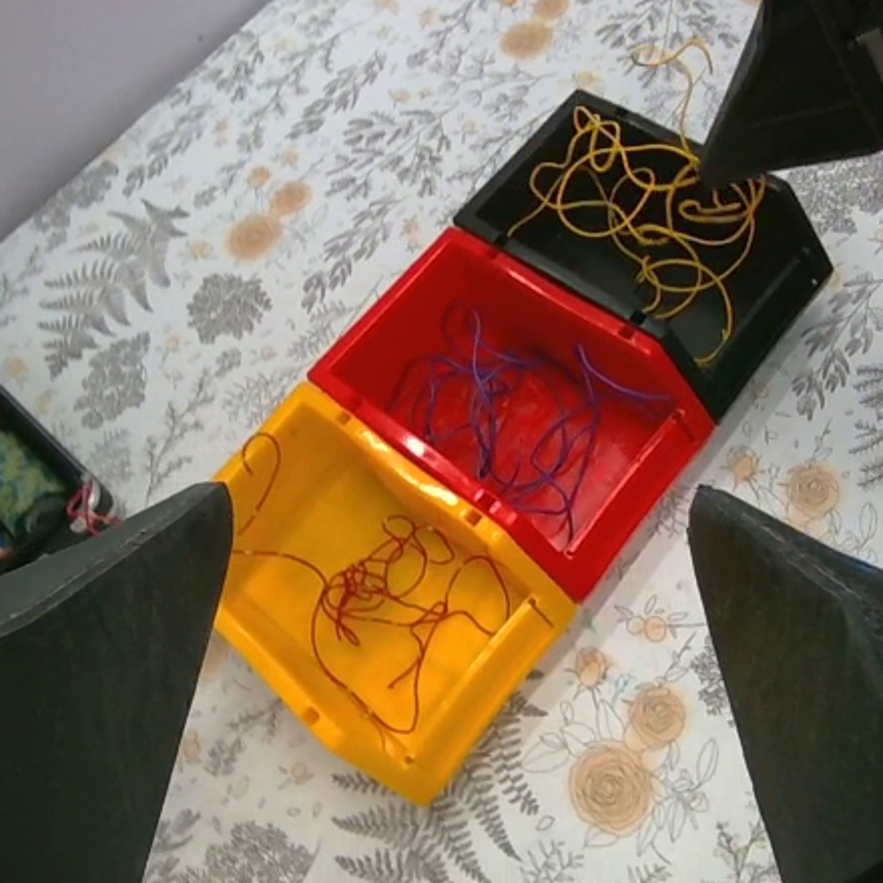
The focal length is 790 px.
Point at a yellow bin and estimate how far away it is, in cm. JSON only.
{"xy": [396, 693], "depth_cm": 41.2}
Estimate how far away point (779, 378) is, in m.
0.456
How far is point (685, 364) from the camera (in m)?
0.400
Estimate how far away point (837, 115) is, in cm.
29.0
